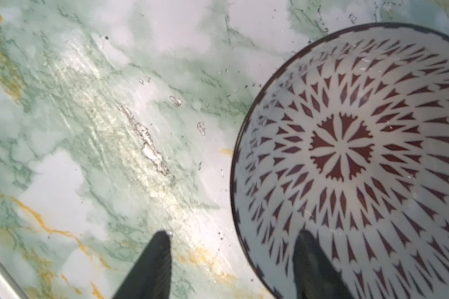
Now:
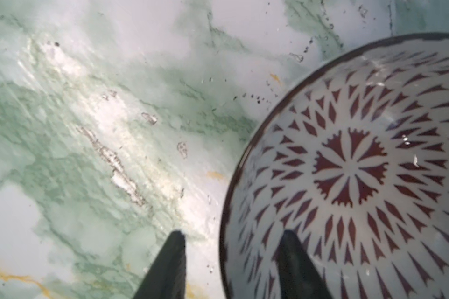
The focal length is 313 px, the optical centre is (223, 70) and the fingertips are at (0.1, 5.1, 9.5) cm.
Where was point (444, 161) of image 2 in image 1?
[420, 142]
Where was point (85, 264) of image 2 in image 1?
[116, 224]
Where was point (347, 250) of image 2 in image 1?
[338, 217]
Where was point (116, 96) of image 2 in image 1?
[150, 81]
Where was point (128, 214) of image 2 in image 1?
[154, 182]
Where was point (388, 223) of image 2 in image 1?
[374, 196]
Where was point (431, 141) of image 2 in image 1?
[409, 124]
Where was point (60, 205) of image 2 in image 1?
[99, 170]
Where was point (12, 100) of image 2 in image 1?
[69, 81]
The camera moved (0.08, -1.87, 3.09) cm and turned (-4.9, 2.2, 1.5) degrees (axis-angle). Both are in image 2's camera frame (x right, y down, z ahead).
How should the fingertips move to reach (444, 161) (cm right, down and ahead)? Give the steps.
Same point in image 1: (420, 142)
Lens distortion: small
Without the rotation = (420, 142) rotated by (4.9, -2.2, -1.5) degrees = (402, 108)
Disparity in y = 108 - 161 = -53 px
Pixels from centre = 108 - 70 = 38 px
Depth = (focal length * move down - pixels from centre * move ahead) / disparity = (313 * (-1.87) - 38 * 3.09) / (-53) = (-585.31 - 117.42) / (-53) = -702.73 / (-53) = 13.3 cm
Right of the camera: about 9.4 cm
Down from the camera: about 3.6 cm
Offset = (right, down, depth) - fingertips = (9.4, 3.6, 13.3) - (0.1, 5.1, 9.5) = (9.3, -1.5, 3.8) cm
Between the fingers? no
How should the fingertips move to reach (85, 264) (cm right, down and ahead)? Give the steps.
Same point in image 1: (116, 224)
Lens distortion: small
Without the rotation = (116, 224) rotated by (4.9, -2.2, -1.5) degrees = (110, 197)
Disparity in y = 197 - 264 = -67 px
Pixels from centre = 197 - 70 = 127 px
Depth = (focal length * move down - pixels from centre * move ahead) / disparity = (313 * (-1.87) - 127 * 3.09) / (-67) = (-585.31 - 392.43) / (-67) = -977.74 / (-67) = 14.6 cm
Right of the camera: about -6.5 cm
Down from the camera: about 8.5 cm
Offset = (right, down, depth) - fingertips = (-6.5, 8.5, 14.6) - (0.1, 5.1, 9.5) = (-6.6, 3.4, 5.1) cm
Between the fingers? no
